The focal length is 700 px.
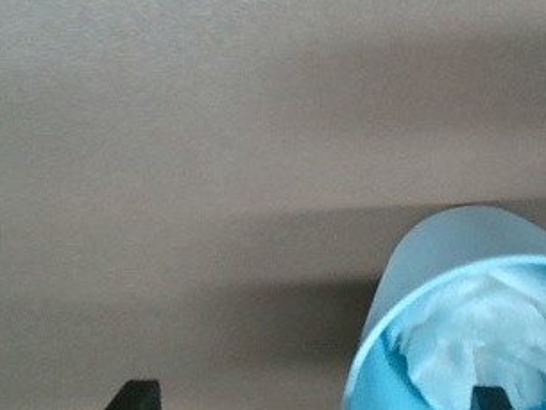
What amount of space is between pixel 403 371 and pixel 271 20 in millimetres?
114

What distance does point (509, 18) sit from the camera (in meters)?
0.20

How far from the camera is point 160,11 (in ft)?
0.71

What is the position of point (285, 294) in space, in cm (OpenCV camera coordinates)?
(0.5, 2.9, 23.2)

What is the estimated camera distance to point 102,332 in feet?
0.80

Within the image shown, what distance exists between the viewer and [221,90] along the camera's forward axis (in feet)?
0.72

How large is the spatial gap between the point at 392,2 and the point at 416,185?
0.187 ft

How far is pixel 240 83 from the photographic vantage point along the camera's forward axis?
21.7 centimetres

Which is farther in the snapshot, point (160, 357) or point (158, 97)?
point (160, 357)

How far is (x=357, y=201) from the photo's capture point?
8.71 inches

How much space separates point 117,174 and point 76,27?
4.7 cm

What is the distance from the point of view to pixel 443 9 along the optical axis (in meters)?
0.20

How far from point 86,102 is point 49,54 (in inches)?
0.73

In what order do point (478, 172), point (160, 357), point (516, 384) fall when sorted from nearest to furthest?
point (516, 384), point (478, 172), point (160, 357)

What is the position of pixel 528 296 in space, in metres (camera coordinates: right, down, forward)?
(0.070, 0.025, 0.185)

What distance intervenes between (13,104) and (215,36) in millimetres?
69

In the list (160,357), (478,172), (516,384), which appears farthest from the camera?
(160,357)

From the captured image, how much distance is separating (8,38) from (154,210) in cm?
7.0

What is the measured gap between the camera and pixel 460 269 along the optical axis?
15.1cm

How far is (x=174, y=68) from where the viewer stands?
21.9 cm

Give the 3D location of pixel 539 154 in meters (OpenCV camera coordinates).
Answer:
(0.084, -0.016, 0.209)

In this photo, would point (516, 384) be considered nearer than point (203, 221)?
Yes

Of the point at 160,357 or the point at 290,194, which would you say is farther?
the point at 160,357
